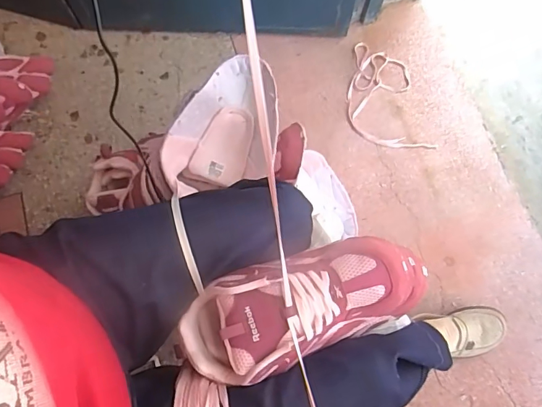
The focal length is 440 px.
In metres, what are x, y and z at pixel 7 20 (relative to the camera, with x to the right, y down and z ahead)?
(-0.664, -0.462, 1.115)

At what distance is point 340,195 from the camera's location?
2.973 ft

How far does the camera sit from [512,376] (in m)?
0.909

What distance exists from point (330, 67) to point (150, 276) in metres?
0.804

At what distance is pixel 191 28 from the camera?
1.077 metres

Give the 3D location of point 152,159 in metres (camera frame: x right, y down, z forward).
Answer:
(-0.173, -0.064, 0.644)

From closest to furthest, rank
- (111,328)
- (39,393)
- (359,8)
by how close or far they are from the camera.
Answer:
(39,393) < (111,328) < (359,8)

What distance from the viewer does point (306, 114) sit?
3.417 feet

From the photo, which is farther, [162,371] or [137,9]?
[137,9]

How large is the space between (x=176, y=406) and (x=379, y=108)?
32.98 inches

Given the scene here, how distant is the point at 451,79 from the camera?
1.134 meters

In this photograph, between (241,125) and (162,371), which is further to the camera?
(241,125)

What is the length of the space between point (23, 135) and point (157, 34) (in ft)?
1.314

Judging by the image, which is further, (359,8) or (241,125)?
(359,8)

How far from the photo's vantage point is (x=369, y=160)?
101.4 cm

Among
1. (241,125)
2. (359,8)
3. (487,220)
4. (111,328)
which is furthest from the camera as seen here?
(359,8)

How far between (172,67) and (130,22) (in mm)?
152

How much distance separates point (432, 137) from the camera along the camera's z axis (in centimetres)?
105.7

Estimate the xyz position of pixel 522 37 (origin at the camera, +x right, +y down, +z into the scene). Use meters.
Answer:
(0.700, -0.462, 1.229)

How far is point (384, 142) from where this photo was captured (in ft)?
3.393

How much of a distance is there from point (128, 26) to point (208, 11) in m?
0.207

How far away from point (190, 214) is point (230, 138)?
8.91 inches

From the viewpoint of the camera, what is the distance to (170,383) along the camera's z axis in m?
0.478
